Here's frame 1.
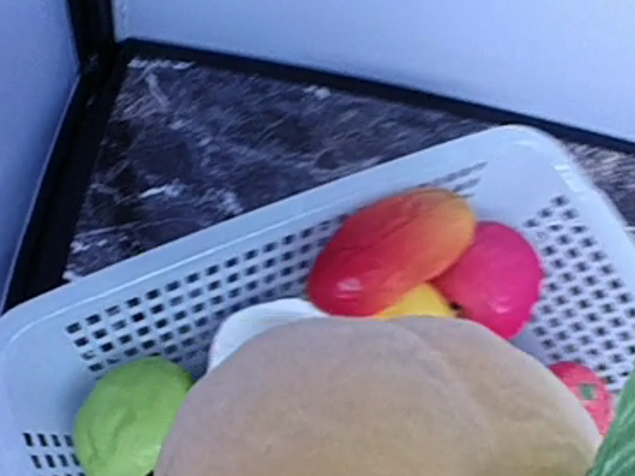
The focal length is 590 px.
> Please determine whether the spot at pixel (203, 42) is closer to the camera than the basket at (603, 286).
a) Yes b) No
b
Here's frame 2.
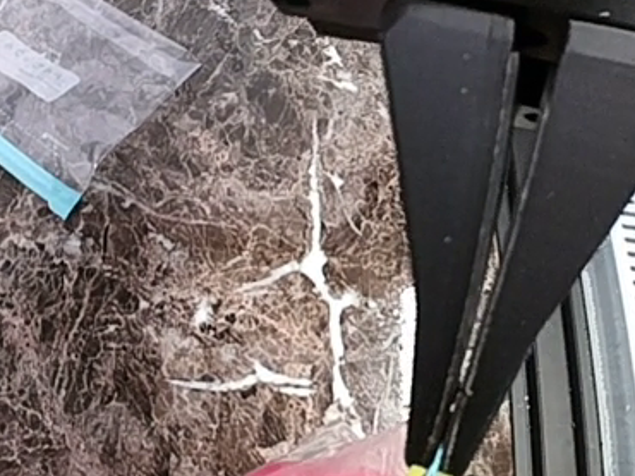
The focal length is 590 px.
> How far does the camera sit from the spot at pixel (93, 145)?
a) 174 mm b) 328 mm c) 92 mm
b
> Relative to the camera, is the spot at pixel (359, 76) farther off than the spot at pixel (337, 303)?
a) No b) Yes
b
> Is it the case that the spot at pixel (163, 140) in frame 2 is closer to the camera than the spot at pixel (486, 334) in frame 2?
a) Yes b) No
b
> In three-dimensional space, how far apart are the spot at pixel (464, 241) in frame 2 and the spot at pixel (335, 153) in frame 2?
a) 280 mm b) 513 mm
a
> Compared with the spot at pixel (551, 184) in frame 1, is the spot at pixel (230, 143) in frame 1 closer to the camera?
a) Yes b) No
b
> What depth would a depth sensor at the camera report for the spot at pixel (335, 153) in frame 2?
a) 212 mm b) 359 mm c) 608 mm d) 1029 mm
b
